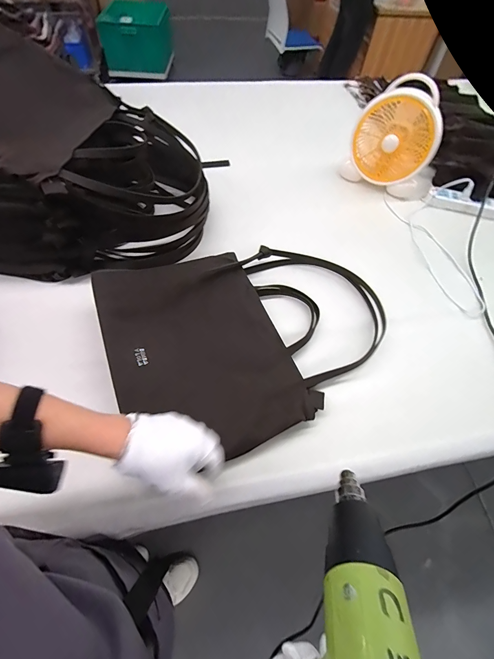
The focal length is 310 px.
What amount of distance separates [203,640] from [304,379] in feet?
3.52

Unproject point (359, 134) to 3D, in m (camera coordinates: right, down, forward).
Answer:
(0.292, -0.508, 0.802)

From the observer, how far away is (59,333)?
1.913ft

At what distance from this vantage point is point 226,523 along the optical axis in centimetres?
122.2

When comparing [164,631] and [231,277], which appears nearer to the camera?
[164,631]

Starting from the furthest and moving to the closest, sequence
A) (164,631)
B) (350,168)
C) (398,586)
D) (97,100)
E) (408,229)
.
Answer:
(350,168) > (408,229) > (97,100) > (164,631) > (398,586)

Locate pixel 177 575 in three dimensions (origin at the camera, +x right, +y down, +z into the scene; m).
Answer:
(-0.217, 0.764, 0.957)

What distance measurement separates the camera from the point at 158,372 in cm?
50.4

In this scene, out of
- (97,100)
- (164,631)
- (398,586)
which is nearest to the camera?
(398,586)

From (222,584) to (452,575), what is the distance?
30.67 inches

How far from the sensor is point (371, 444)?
0.52 meters

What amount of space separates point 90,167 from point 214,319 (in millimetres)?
383

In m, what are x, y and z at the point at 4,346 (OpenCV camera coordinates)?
(-0.443, 0.032, 0.562)

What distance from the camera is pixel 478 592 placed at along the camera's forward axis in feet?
3.16

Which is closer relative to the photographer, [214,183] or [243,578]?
[214,183]

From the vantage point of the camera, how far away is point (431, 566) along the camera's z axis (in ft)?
3.44

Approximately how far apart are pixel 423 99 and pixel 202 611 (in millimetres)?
1643

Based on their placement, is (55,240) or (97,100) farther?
(97,100)

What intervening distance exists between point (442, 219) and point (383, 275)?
9.77 inches

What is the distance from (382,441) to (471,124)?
0.98 m

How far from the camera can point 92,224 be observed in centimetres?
58.2

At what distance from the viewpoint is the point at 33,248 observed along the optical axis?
23.50 inches

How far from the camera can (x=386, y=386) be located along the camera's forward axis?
57.8cm
